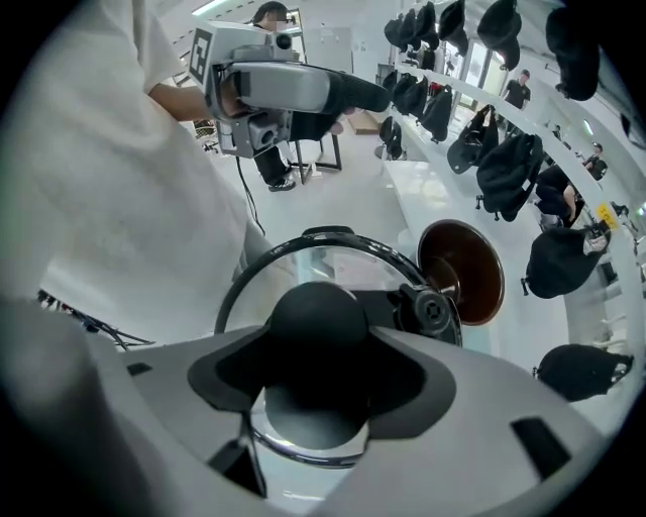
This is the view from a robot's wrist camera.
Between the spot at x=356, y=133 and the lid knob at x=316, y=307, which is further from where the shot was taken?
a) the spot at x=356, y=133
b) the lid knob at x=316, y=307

a) the spot at x=356, y=133

